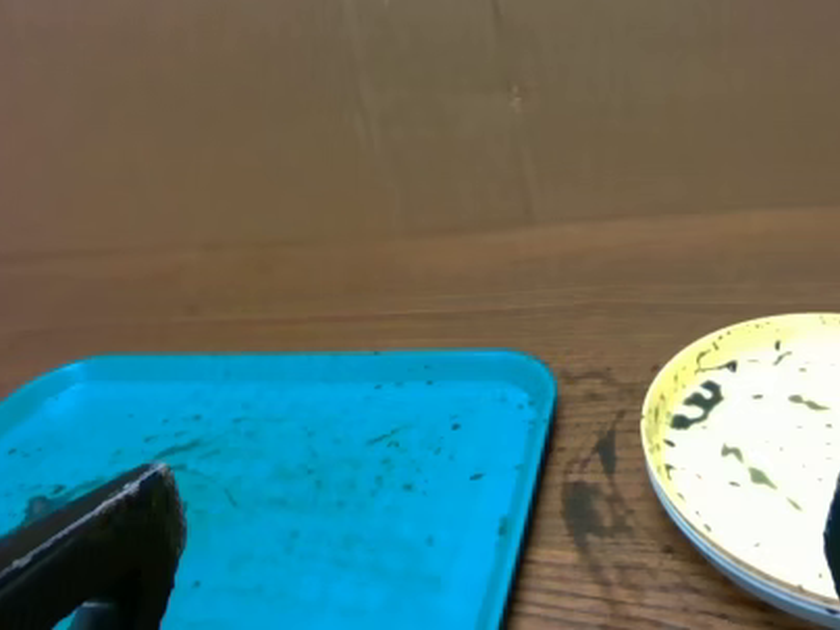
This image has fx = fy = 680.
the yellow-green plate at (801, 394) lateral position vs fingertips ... right 16 cm
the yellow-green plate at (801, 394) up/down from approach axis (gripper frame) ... down 14 cm
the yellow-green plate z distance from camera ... 35 cm
